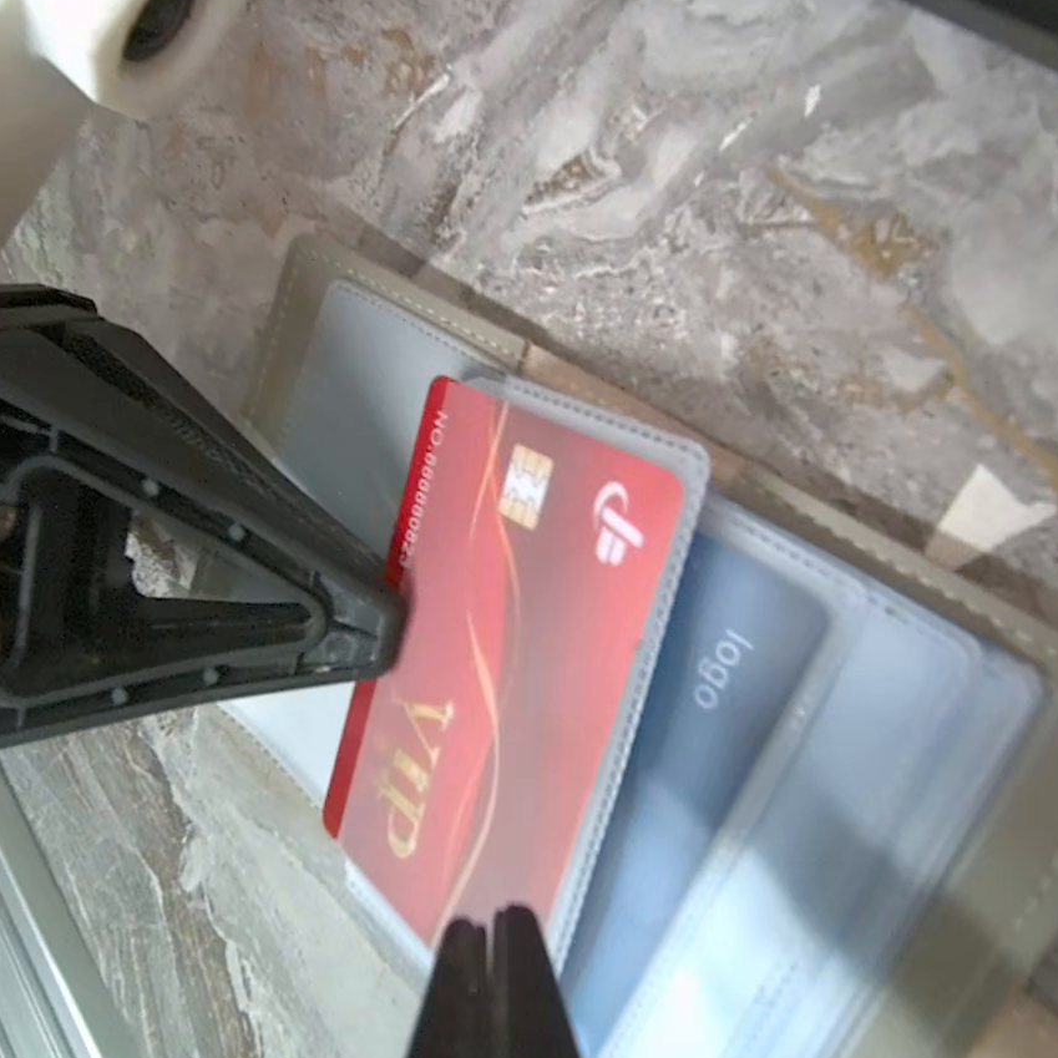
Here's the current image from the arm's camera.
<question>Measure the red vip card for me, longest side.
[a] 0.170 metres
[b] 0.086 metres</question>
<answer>[b]</answer>
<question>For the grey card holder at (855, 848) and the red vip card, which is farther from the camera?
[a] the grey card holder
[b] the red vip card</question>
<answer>[b]</answer>
